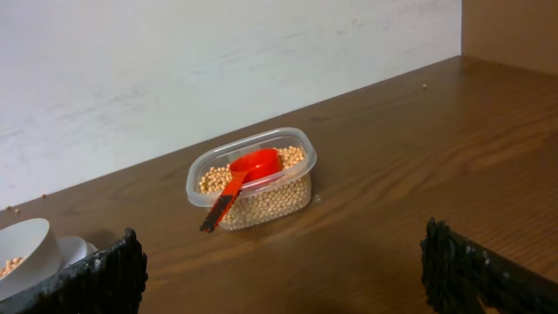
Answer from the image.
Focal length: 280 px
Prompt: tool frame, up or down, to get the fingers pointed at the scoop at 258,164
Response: down

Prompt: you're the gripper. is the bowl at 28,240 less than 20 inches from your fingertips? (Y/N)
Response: Y

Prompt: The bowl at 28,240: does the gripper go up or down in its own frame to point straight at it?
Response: down

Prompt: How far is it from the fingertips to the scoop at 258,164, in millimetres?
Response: 246 millimetres

